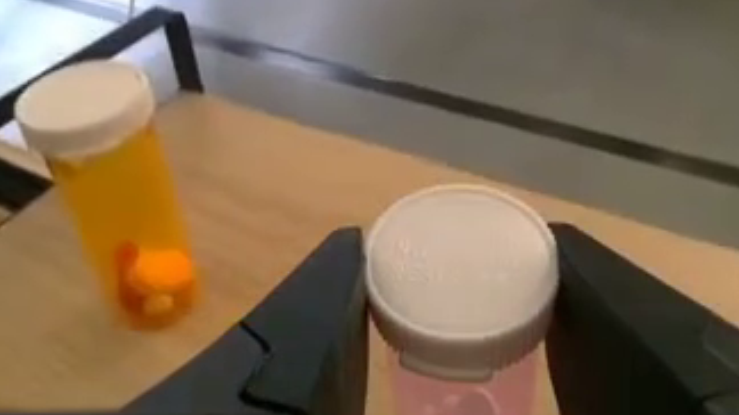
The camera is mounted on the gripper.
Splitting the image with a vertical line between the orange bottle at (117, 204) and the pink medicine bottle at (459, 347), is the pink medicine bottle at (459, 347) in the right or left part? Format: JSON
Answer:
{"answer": "right"}
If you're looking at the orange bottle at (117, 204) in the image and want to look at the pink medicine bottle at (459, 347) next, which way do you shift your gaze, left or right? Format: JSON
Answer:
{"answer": "right"}
